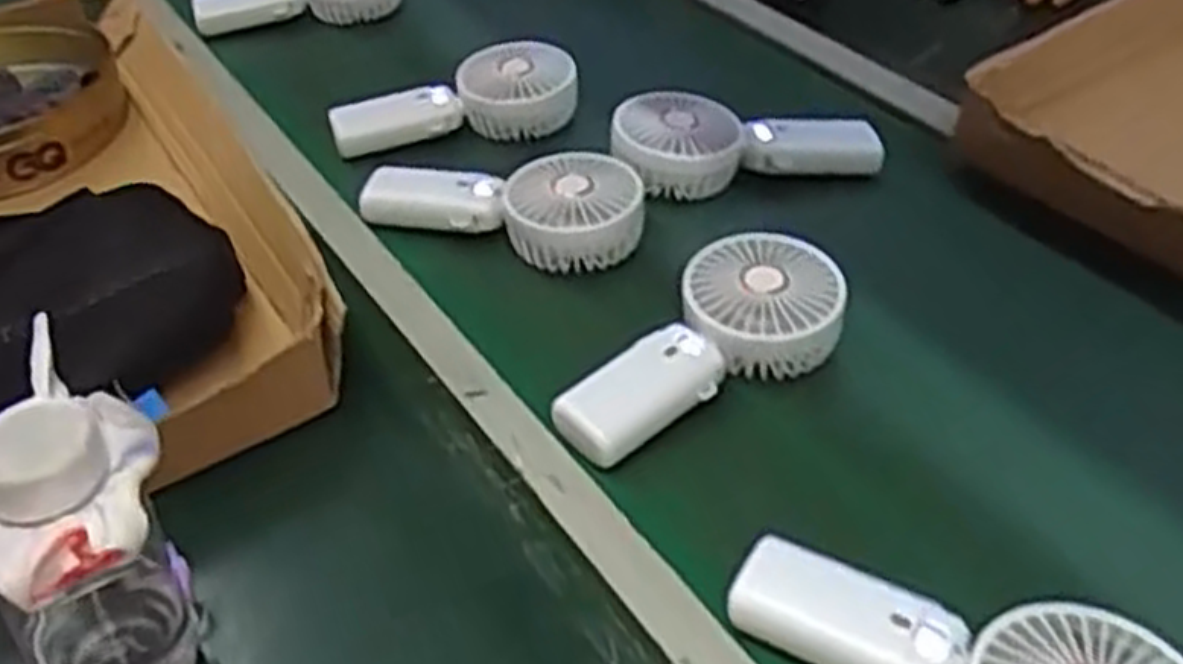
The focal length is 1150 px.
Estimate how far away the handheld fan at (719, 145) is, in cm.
80.2
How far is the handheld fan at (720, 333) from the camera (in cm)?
62.9
